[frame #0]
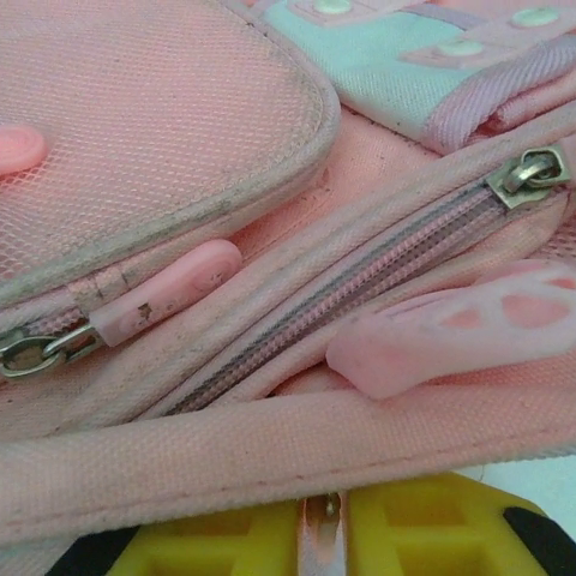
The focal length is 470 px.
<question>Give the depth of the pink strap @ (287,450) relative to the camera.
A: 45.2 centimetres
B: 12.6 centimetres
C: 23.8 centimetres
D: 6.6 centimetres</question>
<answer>D</answer>
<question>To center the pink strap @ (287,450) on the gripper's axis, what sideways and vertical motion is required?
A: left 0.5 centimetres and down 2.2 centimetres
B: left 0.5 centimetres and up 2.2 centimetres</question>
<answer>B</answer>
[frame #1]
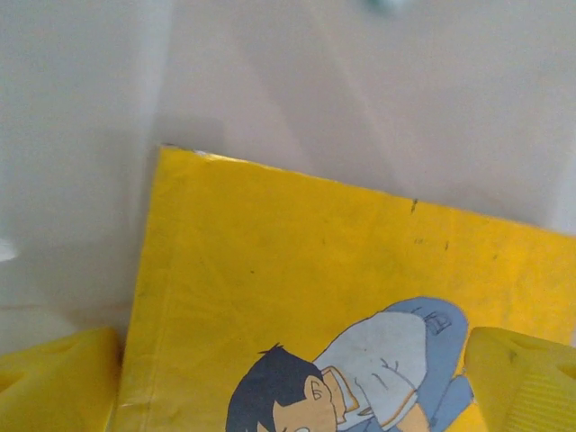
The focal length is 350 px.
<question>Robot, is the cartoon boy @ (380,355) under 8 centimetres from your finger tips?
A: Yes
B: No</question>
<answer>A</answer>
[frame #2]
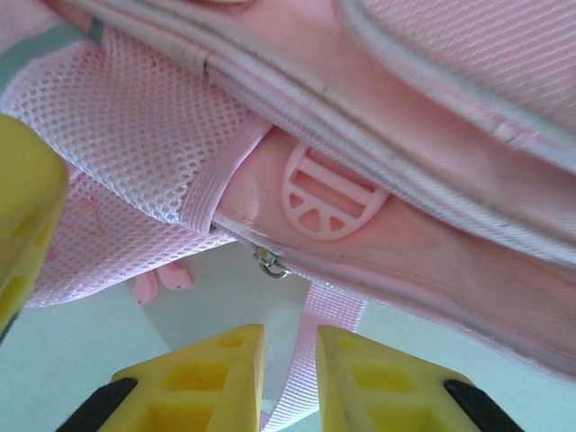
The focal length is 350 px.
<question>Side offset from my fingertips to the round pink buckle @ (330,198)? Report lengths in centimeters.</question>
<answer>right 1.1 centimetres</answer>
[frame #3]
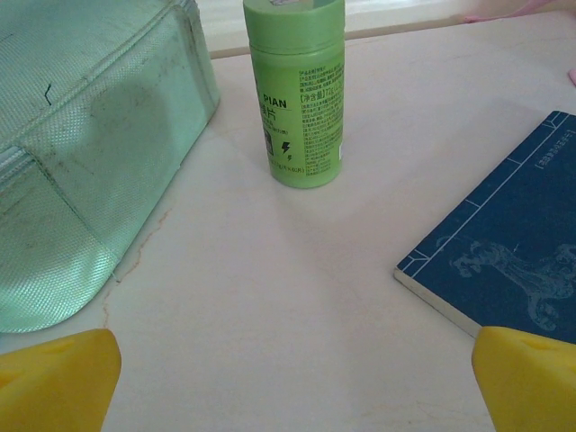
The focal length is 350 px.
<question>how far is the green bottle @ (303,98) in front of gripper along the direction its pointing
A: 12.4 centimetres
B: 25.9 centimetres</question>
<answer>A</answer>
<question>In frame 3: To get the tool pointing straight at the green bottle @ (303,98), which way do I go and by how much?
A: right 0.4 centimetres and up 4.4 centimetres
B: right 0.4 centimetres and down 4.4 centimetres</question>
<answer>A</answer>
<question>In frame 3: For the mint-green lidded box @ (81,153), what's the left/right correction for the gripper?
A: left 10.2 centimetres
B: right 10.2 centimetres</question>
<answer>A</answer>
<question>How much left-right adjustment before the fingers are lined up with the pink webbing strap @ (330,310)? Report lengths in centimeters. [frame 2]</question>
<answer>right 1.6 centimetres</answer>
